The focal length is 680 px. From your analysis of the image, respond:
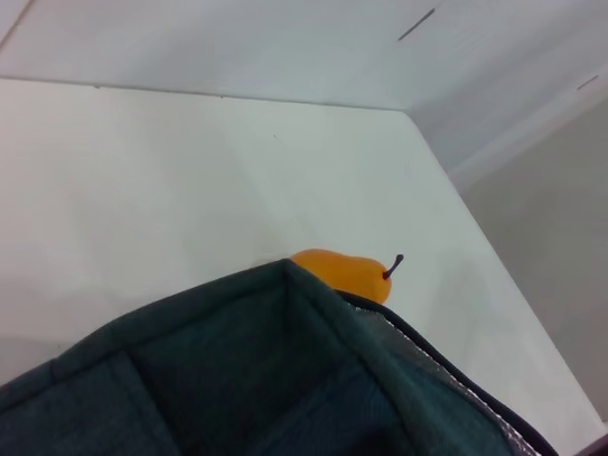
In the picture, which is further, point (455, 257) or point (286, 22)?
point (455, 257)

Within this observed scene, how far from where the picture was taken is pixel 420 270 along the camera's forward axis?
68.9 centimetres

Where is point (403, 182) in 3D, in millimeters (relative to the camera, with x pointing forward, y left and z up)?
(767, -112, 52)

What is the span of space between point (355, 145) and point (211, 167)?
0.240 meters

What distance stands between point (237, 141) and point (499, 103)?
0.617m

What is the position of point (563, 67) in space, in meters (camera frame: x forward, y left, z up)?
(1.045, -0.393, 0.243)

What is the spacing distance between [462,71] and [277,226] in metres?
0.406

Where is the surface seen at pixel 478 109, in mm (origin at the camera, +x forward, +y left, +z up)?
(1028, -261, 178)

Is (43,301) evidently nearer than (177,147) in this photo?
Yes

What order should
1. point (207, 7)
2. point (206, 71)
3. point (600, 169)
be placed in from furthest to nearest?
point (600, 169)
point (206, 71)
point (207, 7)

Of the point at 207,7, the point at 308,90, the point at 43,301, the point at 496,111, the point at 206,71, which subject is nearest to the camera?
the point at 43,301

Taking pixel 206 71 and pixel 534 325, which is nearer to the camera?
pixel 206 71

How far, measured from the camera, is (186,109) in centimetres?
53.8

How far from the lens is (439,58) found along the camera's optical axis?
755 millimetres

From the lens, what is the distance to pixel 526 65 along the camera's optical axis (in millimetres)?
943

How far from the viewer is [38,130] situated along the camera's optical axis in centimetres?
41.7

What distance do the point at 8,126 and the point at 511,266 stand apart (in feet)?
4.327

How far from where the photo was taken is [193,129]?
1.744 ft

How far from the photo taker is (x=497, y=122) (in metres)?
1.167

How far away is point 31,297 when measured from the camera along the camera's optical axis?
1.167 ft

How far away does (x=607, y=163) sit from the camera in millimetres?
1412

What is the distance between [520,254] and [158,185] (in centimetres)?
121.5

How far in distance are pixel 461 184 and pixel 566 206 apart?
22.0 centimetres
